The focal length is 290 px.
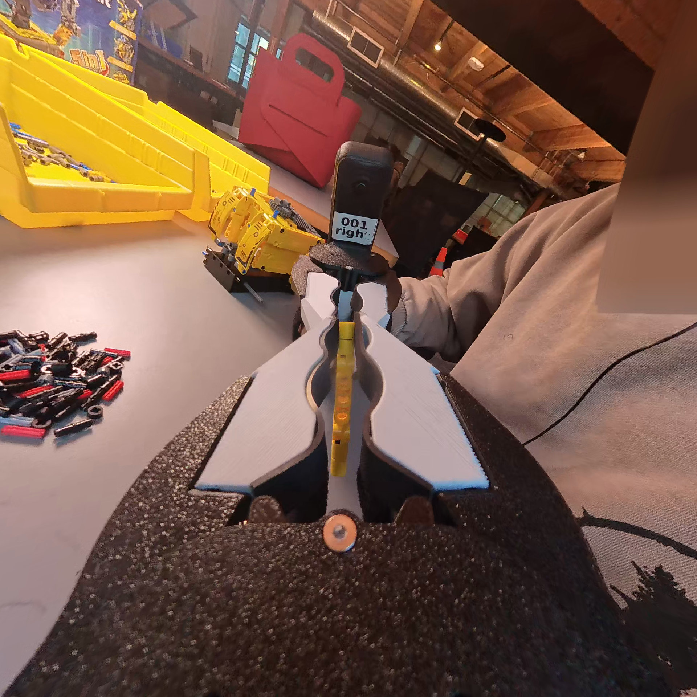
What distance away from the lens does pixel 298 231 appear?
0.343 m

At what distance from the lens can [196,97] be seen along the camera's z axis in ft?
2.999

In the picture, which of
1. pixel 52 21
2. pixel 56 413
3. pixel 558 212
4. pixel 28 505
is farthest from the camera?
pixel 52 21

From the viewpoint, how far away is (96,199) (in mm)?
298

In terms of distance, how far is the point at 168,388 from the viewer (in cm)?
21.9

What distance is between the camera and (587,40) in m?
2.895

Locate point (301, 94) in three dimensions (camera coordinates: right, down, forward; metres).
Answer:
(-0.140, -0.751, 0.865)

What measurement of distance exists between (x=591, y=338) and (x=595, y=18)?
4.567m

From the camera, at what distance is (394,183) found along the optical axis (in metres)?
3.283

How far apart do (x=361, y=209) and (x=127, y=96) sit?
2.020 ft

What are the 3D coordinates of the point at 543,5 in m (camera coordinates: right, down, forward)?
(1.873, -3.288, 2.807)

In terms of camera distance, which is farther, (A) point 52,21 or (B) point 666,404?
(A) point 52,21

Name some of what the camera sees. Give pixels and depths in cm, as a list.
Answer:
- yellow sorting tray (113, 124): 39.9 cm

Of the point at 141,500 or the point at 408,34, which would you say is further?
the point at 408,34

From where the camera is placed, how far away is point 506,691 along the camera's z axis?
0.037 metres

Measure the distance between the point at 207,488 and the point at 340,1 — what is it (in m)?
7.034

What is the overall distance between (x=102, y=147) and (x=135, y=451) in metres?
0.474

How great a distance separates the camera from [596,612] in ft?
0.152
